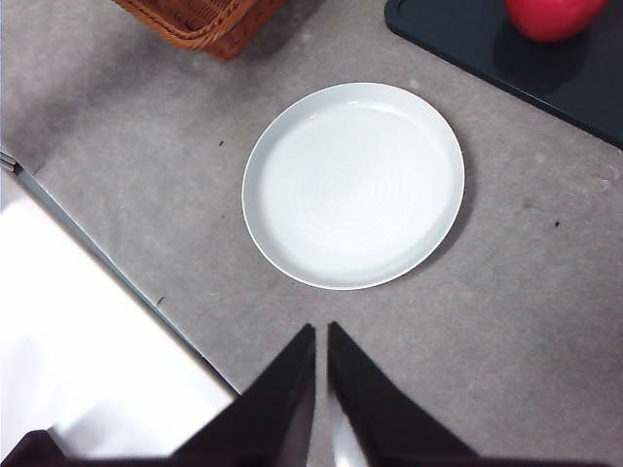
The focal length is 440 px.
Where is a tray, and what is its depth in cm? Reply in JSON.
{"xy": [467, 44], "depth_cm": 39.1}
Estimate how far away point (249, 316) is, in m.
0.366
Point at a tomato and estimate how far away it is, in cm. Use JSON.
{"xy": [555, 16], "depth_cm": 32.9}
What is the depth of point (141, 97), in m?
0.470
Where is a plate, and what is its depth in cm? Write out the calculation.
Location: (352, 186)
Endpoints: (242, 186), (464, 186)
Size in the image = 464 − 242 = 222 px
Actual size ≈ 18.6 cm
Depth = focal length × actual size / size in the image = 440 × 18.6 / 222 = 36.9 cm
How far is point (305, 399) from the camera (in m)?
0.096
